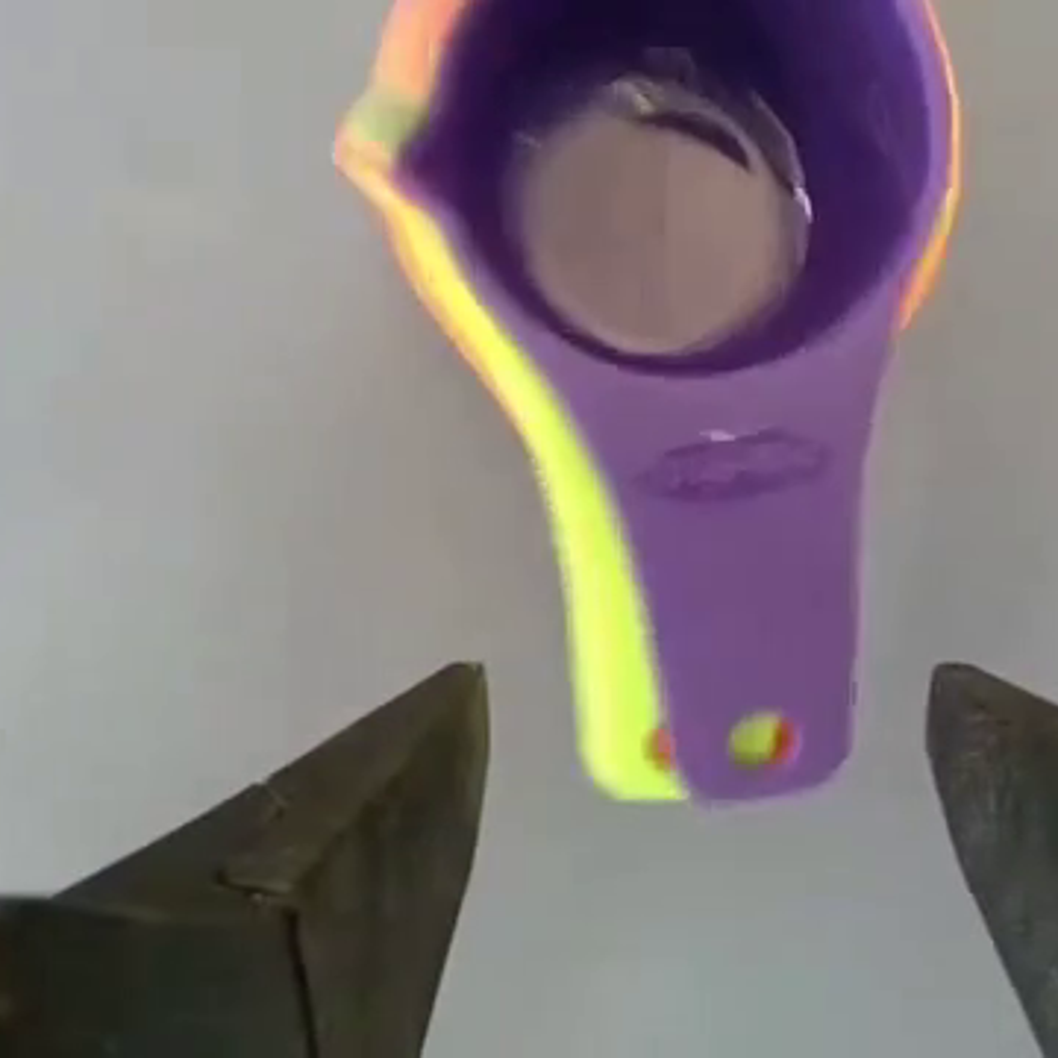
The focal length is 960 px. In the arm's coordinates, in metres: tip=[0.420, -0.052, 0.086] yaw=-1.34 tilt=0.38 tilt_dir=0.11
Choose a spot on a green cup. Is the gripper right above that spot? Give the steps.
Green cup: pixel (609, 633)
Spot straight below the gripper: (682, 673)
Offset right in the picture ≈ -0.010 m
Offset up in the picture ≈ 0.005 m
Picture right, in the arm's axes = (cos(yaw), sin(yaw)) = (cos(-1.34), sin(-1.34)) = (0.229, -0.973)
Picture up, in the arm's axes = (-sin(yaw), cos(yaw)) = (0.973, 0.229)
Move = offset right × picture right + offset up × picture up = -0.010 × (0.229, -0.973) + 0.005 × (0.973, 0.229) = (0.003, 0.011) m
Target = tip + move = (0.420, -0.052) + (0.003, 0.011) = (0.423, -0.041) m
Distance to move = √(0.003² + 0.011²) = 0.011 m
Lined up (within 0.02 m)? 0.011 < 0.02, so yes
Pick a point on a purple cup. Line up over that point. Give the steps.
Purple cup: pixel (662, 204)
Spot straight below the gripper: (682, 673)
Offset right in the picture ≈ 0.002 m
Offset up in the picture ≈ 0.091 m
Picture right, in the arm's axes = (cos(yaw), sin(yaw)) = (cos(-1.34), sin(-1.34)) = (0.229, -0.973)
Picture up, in the arm's axes = (-sin(yaw), cos(yaw)) = (0.973, 0.229)
Move = offset right × picture right + offset up × picture up = 0.002 × (0.229, -0.973) + 0.091 × (0.973, 0.229) = (0.089, 0.019) m
Target = tip + move = (0.420, -0.052) + (0.089, 0.019) = (0.509, -0.033) m
Distance to move = √(0.089² + 0.019²) = 0.091 m
Lined up already (within 0.02 m)? 0.091 ≥ 0.02, so no
